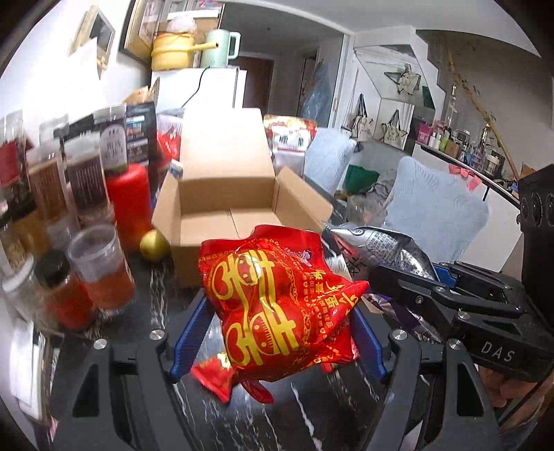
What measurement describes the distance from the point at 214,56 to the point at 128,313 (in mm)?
1169

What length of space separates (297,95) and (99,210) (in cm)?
333.7

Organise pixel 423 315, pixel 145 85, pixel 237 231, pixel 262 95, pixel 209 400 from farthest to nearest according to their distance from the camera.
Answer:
pixel 262 95 > pixel 145 85 > pixel 237 231 > pixel 209 400 > pixel 423 315

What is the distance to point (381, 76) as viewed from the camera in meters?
1.69

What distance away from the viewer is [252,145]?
0.52 m

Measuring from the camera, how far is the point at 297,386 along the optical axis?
0.20 meters

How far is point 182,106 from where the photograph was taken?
86.4cm

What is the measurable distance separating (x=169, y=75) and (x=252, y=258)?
45.68 inches

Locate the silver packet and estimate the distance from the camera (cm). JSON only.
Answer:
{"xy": [384, 246], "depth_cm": 12.3}

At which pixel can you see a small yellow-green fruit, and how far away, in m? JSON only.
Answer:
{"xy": [154, 244], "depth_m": 0.314}

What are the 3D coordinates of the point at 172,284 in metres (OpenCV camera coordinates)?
(-0.167, 0.080, 0.308)

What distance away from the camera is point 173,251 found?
260 mm

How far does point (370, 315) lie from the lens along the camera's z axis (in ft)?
0.29

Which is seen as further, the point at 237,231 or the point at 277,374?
the point at 237,231

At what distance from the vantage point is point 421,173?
683 millimetres

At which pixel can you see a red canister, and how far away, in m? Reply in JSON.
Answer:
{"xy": [127, 205], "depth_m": 0.290}

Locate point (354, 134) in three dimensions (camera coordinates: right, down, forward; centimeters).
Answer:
(81.9, -104.7, 193.4)

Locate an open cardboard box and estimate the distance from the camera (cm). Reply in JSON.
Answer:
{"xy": [228, 215], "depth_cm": 49.4}

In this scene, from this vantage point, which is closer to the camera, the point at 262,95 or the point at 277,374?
the point at 277,374

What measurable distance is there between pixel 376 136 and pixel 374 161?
0.31 meters

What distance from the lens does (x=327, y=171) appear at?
0.81 meters
